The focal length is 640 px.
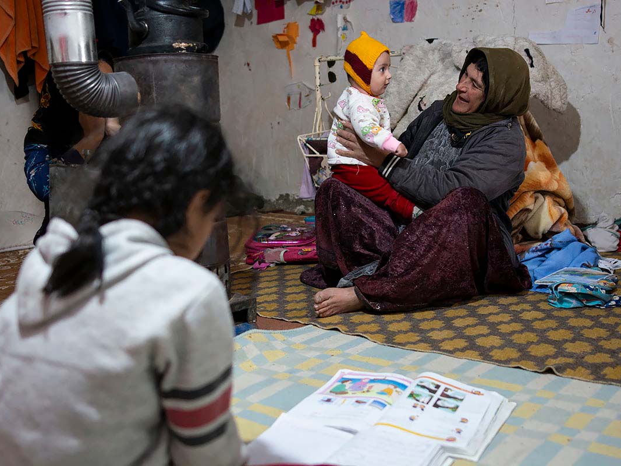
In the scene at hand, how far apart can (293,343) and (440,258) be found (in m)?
0.66

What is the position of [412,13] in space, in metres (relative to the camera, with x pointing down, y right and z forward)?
(-1.41, 0.66, 4.09)

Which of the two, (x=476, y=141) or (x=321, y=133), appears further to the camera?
(x=321, y=133)

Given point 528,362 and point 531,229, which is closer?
point 528,362

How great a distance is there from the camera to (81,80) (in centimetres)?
215

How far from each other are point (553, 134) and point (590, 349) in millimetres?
2098

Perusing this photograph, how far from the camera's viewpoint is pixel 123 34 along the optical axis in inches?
173

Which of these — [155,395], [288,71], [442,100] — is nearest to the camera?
[155,395]

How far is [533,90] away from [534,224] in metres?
0.69

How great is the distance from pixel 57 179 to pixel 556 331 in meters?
1.79

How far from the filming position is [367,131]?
250cm

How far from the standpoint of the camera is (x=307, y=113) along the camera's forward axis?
4.87 metres

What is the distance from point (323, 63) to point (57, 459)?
411cm

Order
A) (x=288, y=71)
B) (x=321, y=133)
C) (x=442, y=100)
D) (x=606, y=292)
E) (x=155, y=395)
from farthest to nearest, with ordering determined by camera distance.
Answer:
1. (x=288, y=71)
2. (x=321, y=133)
3. (x=442, y=100)
4. (x=606, y=292)
5. (x=155, y=395)

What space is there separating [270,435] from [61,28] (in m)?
1.53

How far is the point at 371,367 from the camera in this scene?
190 cm

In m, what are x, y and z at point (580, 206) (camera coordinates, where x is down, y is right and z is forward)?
(-0.16, 1.60, 3.75)

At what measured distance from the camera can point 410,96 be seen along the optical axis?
3617mm

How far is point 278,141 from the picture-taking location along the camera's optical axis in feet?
16.9

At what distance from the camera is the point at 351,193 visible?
8.64ft

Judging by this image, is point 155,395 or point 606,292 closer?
point 155,395

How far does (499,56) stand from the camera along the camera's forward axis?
256 cm

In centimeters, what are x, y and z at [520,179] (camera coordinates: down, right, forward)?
(-22, 86, 262)
